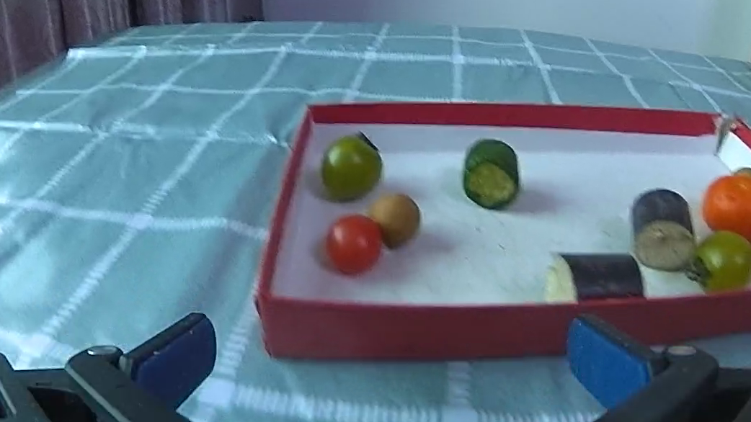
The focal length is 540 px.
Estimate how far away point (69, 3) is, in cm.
79.7
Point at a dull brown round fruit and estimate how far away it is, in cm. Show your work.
Position in the image: (398, 214)
Endpoints: (384, 195), (409, 240)
Span in the image = sqrt((409 - 384)^2 + (240 - 195)^2) = 51 px
Physical span: about 2.5 cm
Depth = focal length * physical span / span in the image = 540 * 2.5 / 51 = 26.5 cm
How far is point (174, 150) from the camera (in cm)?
35.9
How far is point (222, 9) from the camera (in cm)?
127.4
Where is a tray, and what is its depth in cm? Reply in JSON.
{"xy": [473, 253], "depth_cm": 26.5}
